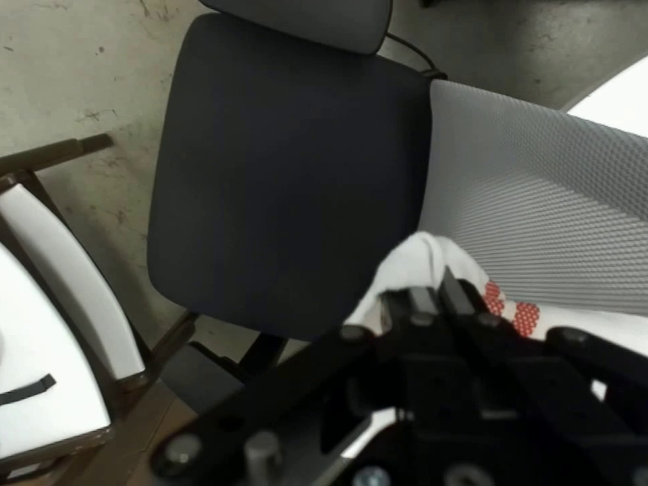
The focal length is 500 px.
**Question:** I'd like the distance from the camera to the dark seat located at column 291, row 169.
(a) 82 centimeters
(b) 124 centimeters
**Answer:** a

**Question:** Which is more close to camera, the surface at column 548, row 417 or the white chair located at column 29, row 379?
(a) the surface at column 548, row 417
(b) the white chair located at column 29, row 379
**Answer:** a

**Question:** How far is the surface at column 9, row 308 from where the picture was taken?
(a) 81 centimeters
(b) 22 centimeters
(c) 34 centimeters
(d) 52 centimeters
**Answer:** a

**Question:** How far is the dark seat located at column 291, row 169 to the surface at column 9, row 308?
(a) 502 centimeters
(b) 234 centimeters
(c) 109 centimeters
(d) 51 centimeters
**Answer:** d

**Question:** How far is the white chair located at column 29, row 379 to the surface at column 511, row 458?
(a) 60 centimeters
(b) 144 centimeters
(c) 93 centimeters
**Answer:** c

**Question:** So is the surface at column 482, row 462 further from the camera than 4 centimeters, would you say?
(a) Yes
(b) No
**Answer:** a

